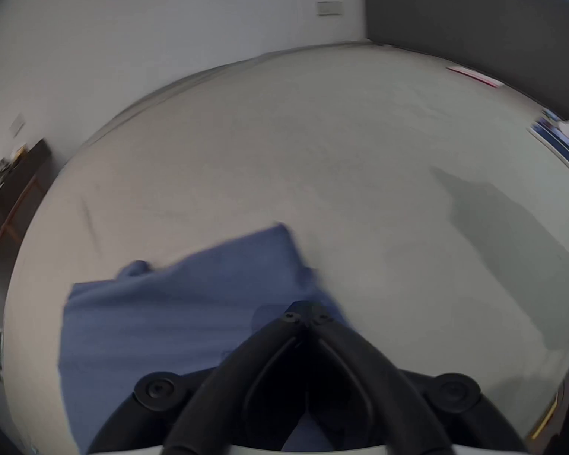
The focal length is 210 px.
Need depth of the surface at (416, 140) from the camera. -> 22.6 centimeters.
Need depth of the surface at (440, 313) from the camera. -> 11.1 centimeters.
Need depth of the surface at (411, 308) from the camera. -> 12.0 centimeters.
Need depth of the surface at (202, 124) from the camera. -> 38.4 centimeters.
